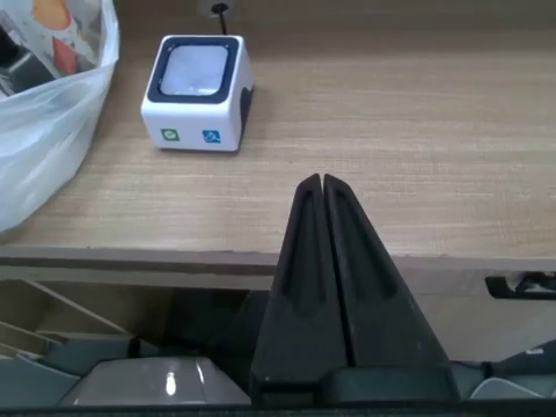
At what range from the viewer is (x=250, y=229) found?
0.348 meters

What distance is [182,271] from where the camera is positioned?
1.376 ft

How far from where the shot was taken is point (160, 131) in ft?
1.243

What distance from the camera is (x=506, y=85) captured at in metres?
0.441

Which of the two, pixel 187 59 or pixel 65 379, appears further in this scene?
pixel 65 379

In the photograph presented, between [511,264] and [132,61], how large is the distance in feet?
1.640

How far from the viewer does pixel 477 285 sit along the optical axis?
15.30 inches

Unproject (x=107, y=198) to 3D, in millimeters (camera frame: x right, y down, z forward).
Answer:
(-167, -10, 374)

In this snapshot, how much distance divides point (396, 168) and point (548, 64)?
27.0 cm

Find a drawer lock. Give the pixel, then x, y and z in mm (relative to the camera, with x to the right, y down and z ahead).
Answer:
(526,285), at (252, 78, 375)

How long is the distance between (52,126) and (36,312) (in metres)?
0.688

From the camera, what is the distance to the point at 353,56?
19.17 inches

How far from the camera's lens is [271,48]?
505mm

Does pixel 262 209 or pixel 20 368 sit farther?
pixel 20 368

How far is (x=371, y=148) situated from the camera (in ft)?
1.297

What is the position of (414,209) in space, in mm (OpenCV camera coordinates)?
(130, 0, 356)

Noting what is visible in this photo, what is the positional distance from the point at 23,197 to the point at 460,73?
508 millimetres

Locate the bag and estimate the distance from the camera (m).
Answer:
(4, 138), 0.356 m
